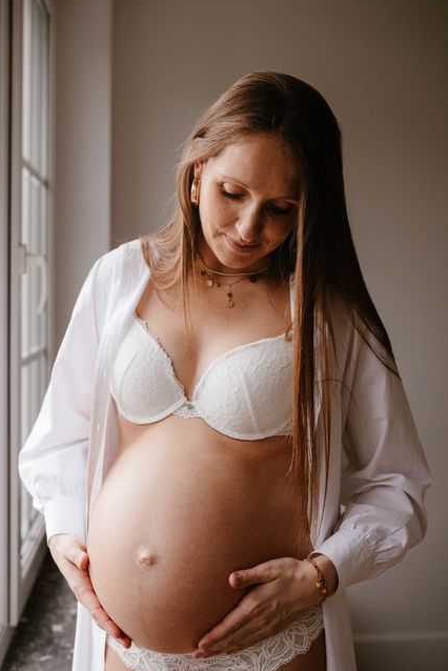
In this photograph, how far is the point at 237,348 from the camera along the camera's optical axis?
1.05 meters

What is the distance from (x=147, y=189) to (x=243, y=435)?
1.55 m

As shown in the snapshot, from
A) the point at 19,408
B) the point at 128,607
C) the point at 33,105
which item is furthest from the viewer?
the point at 33,105

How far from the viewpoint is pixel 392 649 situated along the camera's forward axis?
2.48 meters

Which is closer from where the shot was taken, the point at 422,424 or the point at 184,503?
the point at 184,503

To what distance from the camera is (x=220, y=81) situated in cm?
234

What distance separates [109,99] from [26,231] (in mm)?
577

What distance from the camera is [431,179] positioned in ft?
7.99

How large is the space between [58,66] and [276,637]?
78.2 inches

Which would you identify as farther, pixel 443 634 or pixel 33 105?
pixel 443 634

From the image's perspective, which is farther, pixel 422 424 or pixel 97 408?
pixel 422 424

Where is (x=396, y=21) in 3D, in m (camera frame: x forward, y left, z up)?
(2.38, -0.67, 1.21)

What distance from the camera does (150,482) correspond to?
1018 millimetres

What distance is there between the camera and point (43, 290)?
193 cm

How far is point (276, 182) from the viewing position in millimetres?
969

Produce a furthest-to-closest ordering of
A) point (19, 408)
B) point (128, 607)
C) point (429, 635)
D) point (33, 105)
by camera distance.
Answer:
point (429, 635), point (33, 105), point (19, 408), point (128, 607)

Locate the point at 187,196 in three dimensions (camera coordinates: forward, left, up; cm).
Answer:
(111, 7, 25)

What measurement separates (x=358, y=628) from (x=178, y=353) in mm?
1911

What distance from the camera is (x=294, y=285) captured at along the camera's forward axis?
1082 millimetres

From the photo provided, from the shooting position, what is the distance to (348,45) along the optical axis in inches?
93.0

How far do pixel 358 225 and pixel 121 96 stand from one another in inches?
40.5

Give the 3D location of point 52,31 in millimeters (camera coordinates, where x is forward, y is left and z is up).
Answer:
(2142, 598, 1059)

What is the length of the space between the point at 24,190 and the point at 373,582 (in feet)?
6.52
